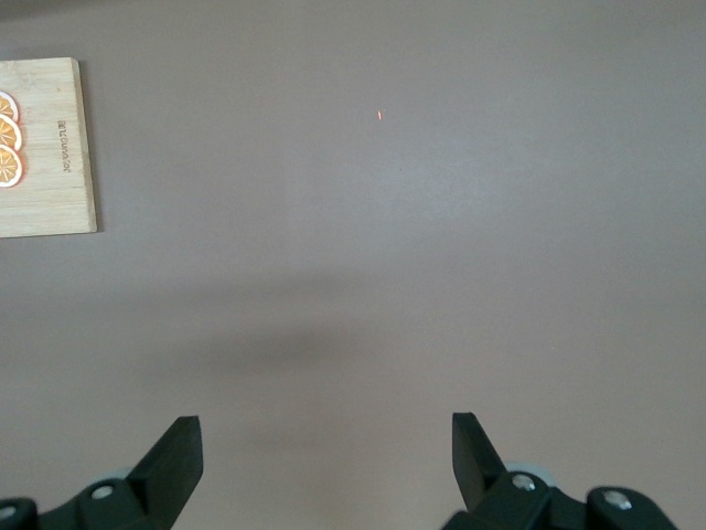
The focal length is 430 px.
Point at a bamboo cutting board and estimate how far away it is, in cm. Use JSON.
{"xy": [45, 166], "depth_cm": 58.8}
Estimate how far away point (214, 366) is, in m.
0.628
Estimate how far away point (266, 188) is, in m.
0.600
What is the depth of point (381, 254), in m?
0.606
